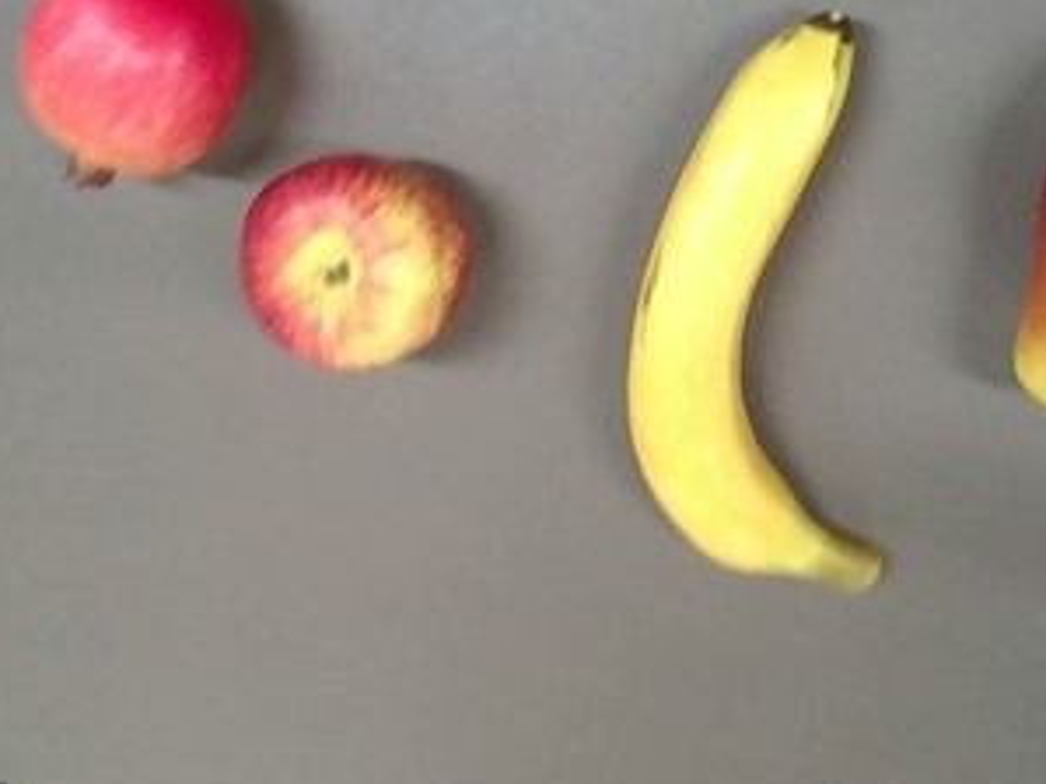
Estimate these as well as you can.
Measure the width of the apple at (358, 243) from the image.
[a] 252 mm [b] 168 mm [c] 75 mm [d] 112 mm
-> [c]
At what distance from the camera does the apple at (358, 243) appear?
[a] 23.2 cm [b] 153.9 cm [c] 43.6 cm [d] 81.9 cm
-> [c]
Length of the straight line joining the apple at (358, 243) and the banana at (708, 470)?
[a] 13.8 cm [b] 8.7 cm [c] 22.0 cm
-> [a]
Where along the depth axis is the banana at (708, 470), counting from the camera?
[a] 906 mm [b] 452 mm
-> [b]
